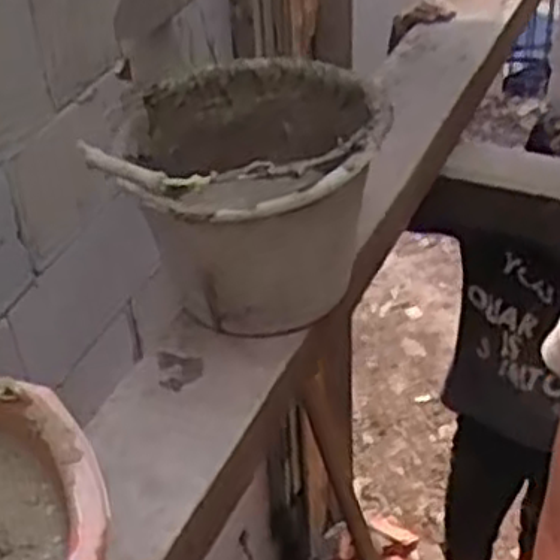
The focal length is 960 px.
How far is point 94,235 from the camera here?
1.39 m

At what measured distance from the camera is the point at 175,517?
803 mm

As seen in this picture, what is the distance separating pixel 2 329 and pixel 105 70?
0.46 meters

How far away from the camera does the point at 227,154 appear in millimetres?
1065

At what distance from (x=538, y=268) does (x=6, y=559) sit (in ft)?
4.63

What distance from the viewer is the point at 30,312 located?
137.0cm

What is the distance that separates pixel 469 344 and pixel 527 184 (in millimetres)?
808

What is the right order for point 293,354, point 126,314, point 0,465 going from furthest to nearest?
point 126,314
point 293,354
point 0,465

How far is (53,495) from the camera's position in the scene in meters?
0.59

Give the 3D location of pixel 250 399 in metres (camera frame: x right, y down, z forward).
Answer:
(-0.029, 0.116, 0.924)

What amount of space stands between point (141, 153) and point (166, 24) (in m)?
0.71

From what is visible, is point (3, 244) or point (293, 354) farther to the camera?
point (3, 244)

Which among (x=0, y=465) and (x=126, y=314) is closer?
(x=0, y=465)

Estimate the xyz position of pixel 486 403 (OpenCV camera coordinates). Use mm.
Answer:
(439, 265, 2046)

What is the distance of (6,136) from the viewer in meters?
1.27

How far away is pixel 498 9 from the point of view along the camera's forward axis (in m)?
1.66

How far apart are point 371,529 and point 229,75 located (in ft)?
6.04

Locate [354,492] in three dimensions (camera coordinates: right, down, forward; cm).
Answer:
(22.7, 64.8, 291.0)

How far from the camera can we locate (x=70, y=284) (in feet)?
4.61

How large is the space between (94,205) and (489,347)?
0.93 m

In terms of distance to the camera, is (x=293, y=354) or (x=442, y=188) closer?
(x=293, y=354)

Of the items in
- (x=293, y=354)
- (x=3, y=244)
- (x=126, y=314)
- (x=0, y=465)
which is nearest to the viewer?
(x=0, y=465)

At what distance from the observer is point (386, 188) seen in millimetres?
1196
